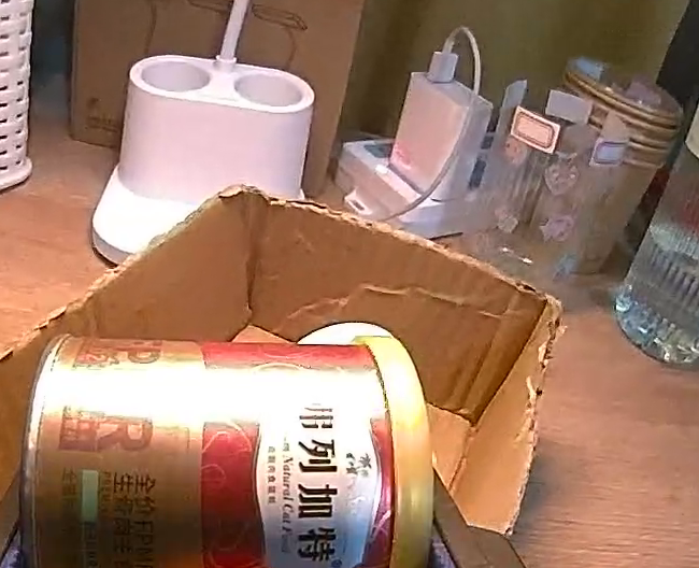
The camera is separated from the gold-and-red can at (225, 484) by 91 millimeters.
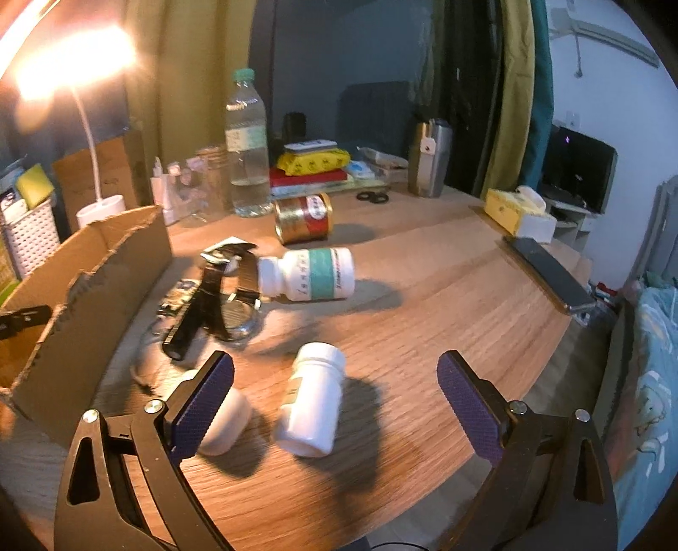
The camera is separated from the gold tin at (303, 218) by 287 millimeters.
